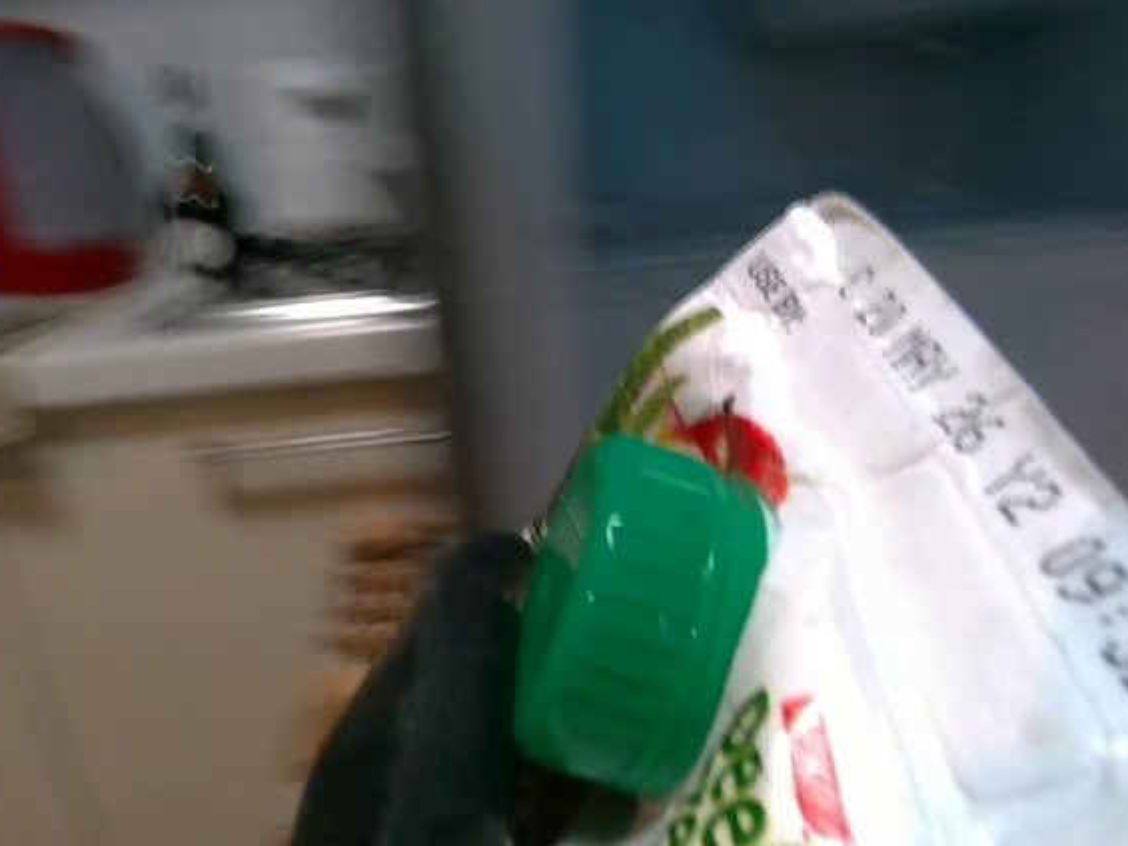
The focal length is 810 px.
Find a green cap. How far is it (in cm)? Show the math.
Location: (655, 547)
Opposite edges: (581, 777), (684, 456)
Size in the image = sqrt((684 - 581)^2 + (777 - 456)^2) = 337 px
Physical size: about 2.6 cm
Distance = focal length * physical size / size in the image = 810 * 2.6 / 337 = 6.2 cm
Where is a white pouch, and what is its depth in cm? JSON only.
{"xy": [1005, 627], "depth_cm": 6.4}
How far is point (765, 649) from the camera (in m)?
0.07
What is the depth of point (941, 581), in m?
0.07
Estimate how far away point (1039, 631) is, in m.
0.06
